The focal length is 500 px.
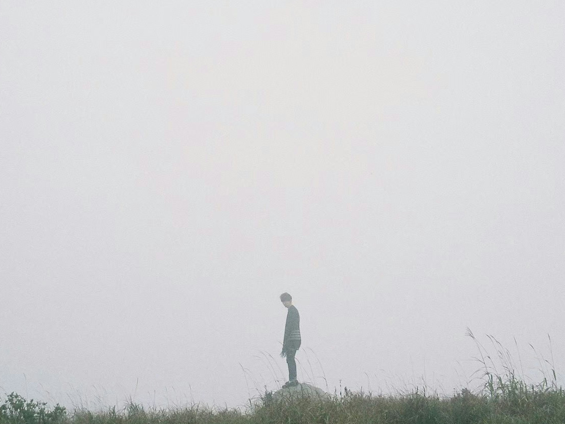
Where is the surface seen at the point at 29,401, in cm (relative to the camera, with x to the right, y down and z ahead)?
(-377, 284, 746)

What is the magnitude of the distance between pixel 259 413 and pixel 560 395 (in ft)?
13.9

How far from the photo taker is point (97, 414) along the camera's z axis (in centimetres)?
778

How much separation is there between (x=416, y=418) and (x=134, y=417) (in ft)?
13.1

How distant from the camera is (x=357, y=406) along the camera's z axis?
295 inches

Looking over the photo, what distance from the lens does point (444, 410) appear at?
7.12m

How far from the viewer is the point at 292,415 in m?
6.90

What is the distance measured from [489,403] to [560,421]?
1155 millimetres

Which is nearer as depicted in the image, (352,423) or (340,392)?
(352,423)

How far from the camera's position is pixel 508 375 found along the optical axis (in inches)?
300

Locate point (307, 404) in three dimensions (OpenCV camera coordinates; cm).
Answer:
(36, 278, 735)

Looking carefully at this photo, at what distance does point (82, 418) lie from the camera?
741cm

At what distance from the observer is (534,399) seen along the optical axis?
711 centimetres

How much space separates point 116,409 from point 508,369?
20.1 ft

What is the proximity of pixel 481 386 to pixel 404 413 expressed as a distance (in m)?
1.73

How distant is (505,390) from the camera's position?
7.34 meters

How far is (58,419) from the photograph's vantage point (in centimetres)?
734

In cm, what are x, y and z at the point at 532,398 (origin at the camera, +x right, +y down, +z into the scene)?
(344, 259, 713)

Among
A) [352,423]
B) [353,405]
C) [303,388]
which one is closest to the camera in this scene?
[352,423]

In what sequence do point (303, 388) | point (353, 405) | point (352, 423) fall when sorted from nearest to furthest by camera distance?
point (352, 423), point (353, 405), point (303, 388)

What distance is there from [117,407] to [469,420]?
215 inches

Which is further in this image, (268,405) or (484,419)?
(268,405)

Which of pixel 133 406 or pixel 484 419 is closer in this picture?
pixel 484 419
